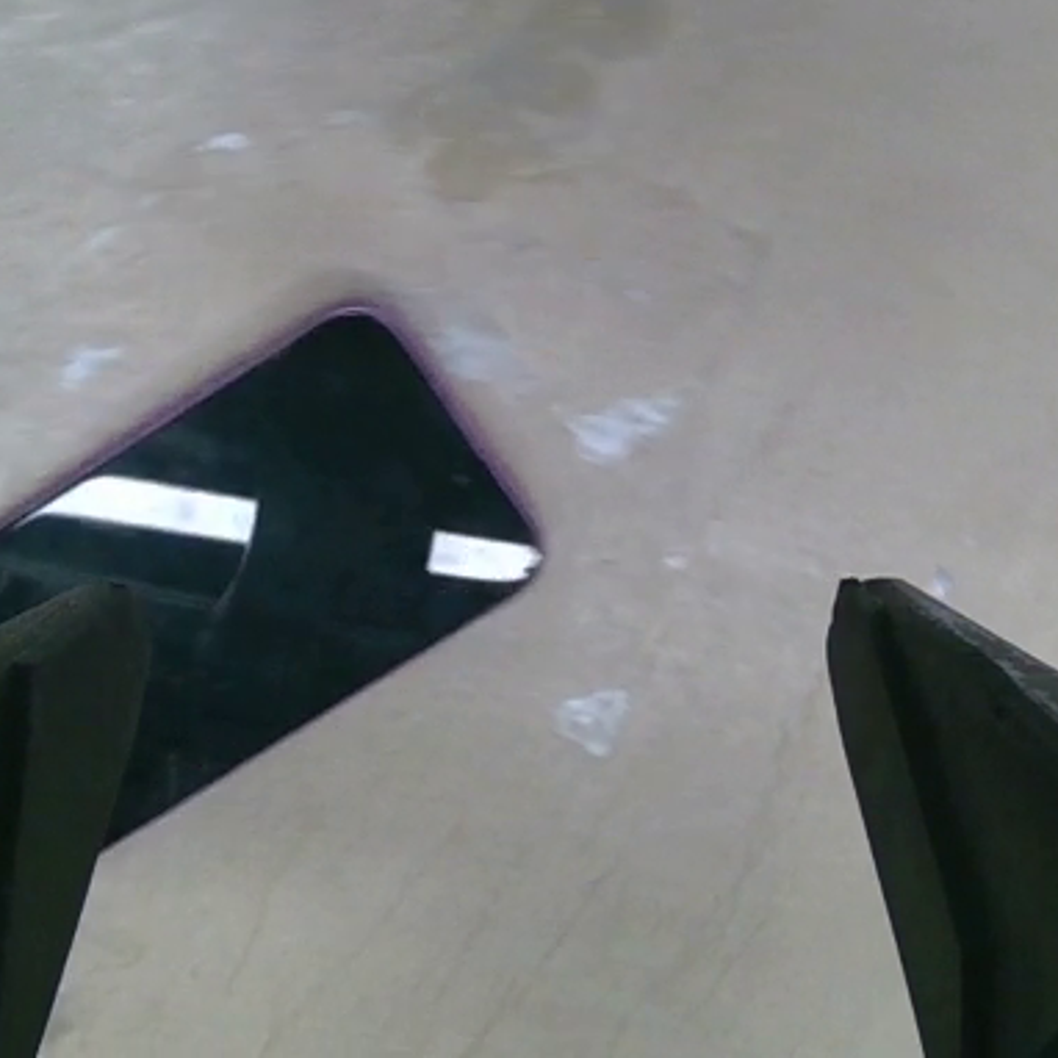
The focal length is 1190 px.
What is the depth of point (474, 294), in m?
0.237
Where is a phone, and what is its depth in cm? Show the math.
Position in the image: (311, 524)
Edge pixels: (72, 475), (248, 757)
Span in the image = sqrt((248 - 72)^2 + (757 - 475)^2) = 332 px
Actual span: about 7.0 cm
Depth = focal length * actual span / span in the image = 1190 * 7.0 / 332 = 25.1 cm
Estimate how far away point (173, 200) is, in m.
0.223
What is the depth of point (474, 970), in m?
0.285
